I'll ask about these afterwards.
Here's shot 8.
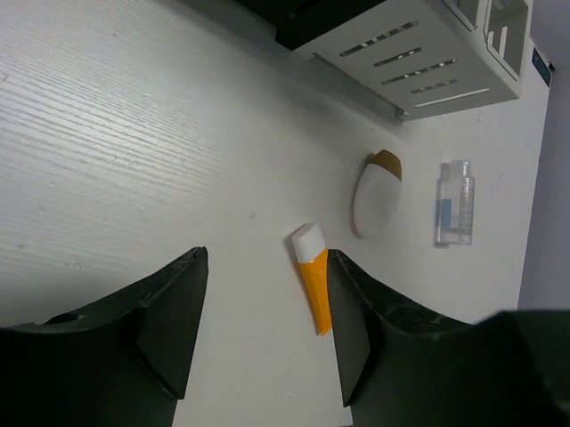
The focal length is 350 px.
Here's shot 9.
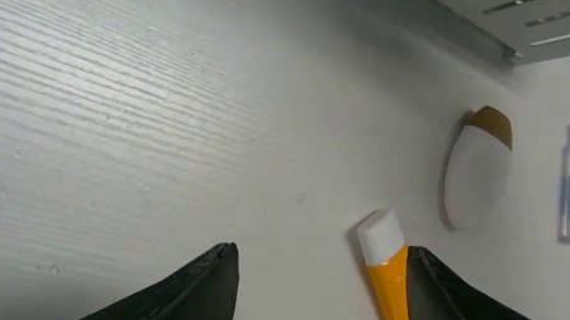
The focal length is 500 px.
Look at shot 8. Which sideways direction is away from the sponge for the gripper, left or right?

left

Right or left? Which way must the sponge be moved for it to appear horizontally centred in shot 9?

left

